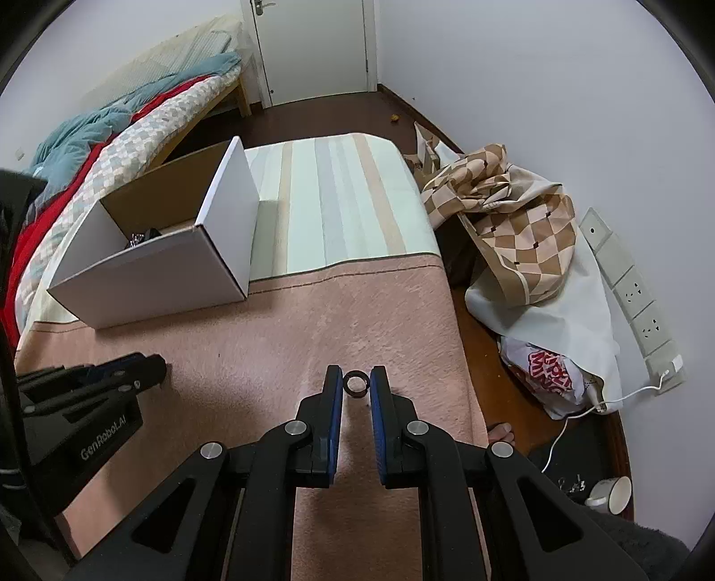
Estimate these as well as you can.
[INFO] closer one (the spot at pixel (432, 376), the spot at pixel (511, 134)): The spot at pixel (432, 376)
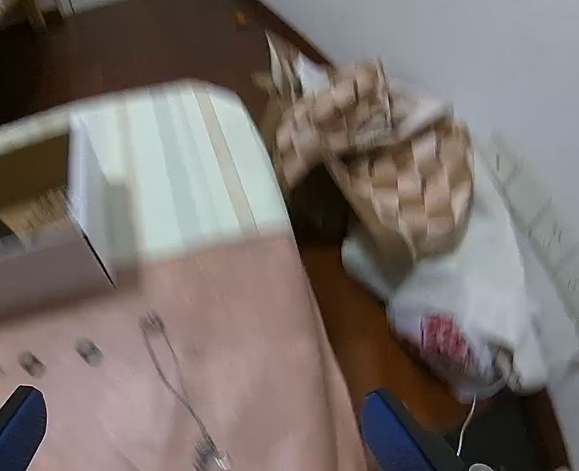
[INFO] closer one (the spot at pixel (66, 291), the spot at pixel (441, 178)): The spot at pixel (66, 291)
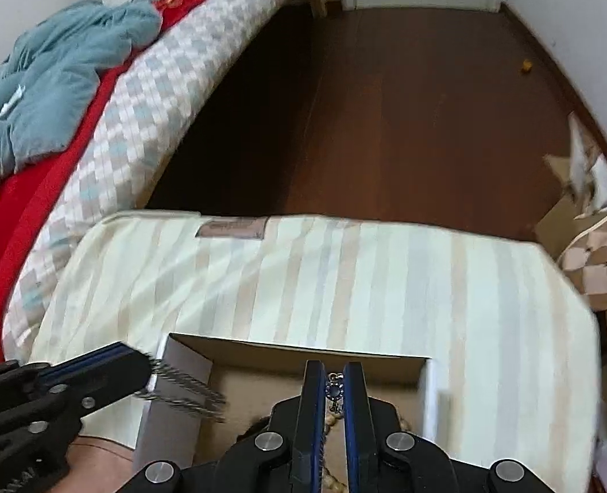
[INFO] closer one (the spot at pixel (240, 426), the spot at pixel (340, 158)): The spot at pixel (240, 426)
